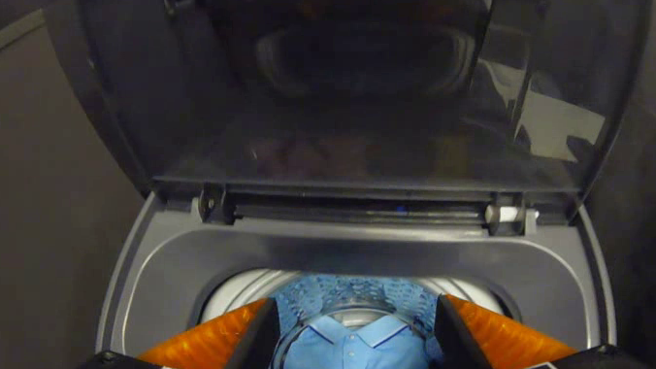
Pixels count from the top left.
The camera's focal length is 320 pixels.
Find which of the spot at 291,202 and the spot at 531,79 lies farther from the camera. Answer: the spot at 291,202
